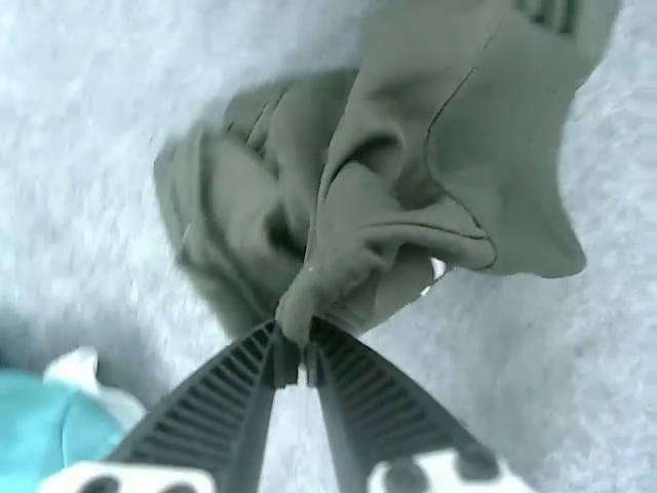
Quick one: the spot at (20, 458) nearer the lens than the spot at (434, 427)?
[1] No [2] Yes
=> [1] No
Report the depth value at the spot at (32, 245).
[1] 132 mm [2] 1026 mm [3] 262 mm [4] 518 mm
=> [3] 262 mm
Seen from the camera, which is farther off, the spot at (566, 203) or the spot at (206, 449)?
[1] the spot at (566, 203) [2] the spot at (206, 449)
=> [1] the spot at (566, 203)
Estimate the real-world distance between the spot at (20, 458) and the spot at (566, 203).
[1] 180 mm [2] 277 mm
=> [2] 277 mm
